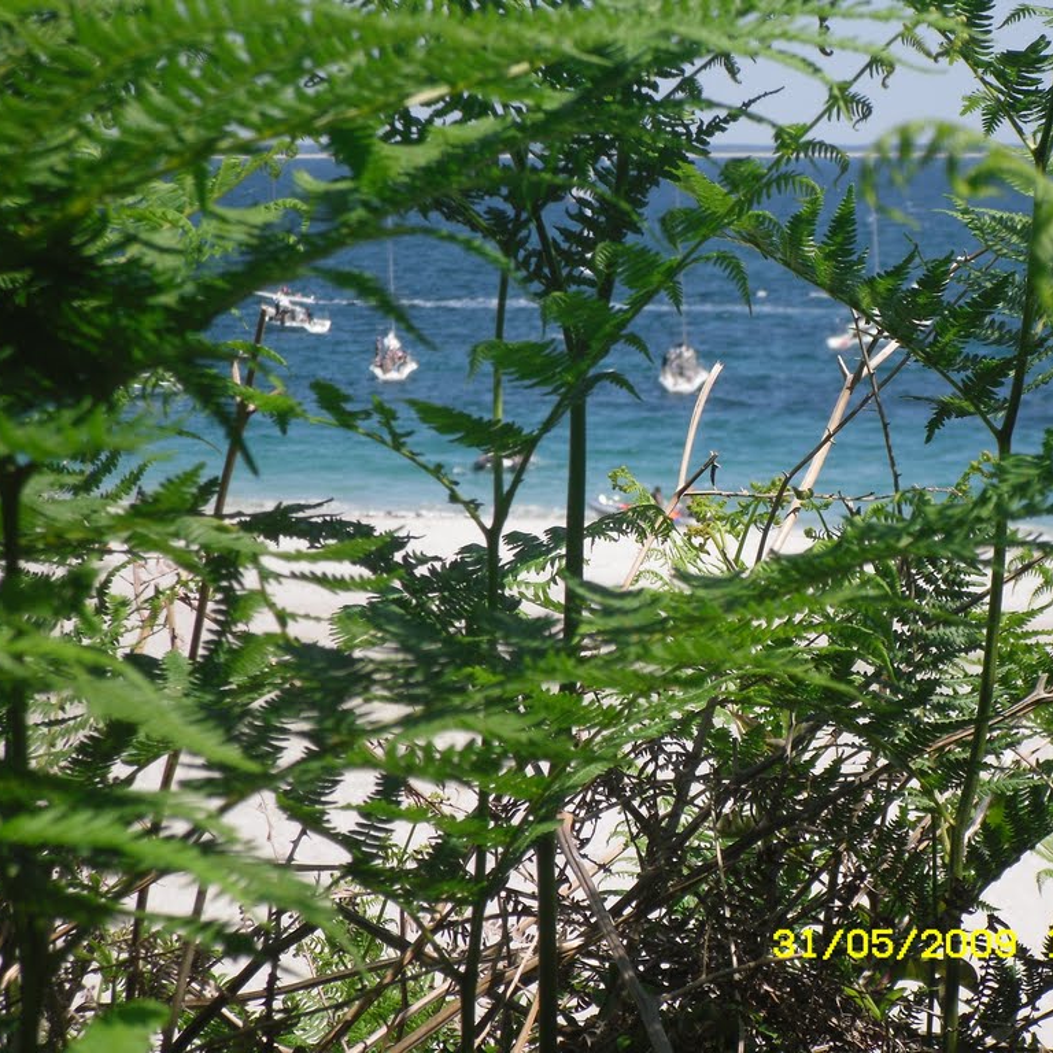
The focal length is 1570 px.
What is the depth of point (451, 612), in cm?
122.8
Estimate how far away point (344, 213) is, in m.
0.988
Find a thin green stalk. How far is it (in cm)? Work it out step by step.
Pixel: (194, 656)
Opposite edges: (166, 1038), (262, 307)
Size in the image = sqrt((262 - 166)**2 + (1038 - 307)**2) = 737 px
True size ~ 65.0 cm
Distance from the camera = focal length * true size / size in the image = 1570 * 65.0 / 737 = 138.5 cm
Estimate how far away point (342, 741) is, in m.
1.035
